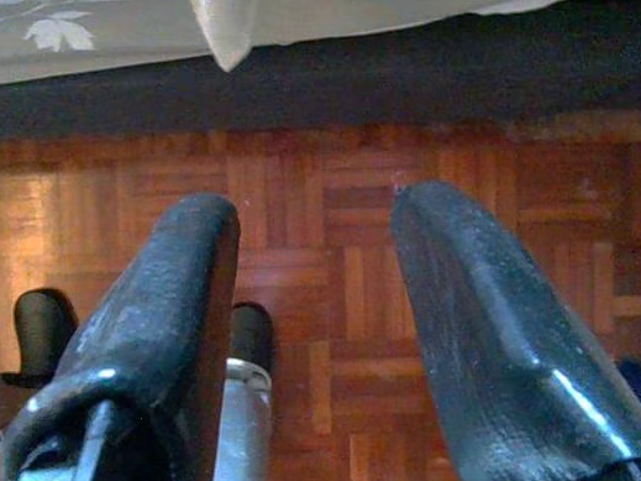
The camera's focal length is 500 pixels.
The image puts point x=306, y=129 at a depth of 67.8 cm.
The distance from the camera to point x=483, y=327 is 6.2 cm.
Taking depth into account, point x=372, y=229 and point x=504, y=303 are 62.8 cm apart.
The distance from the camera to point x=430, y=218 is 8.1 cm.
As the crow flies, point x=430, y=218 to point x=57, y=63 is 39.6 cm.
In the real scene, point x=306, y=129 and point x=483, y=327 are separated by 63.9 cm, point to point.
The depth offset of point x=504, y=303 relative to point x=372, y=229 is -62.6 cm.
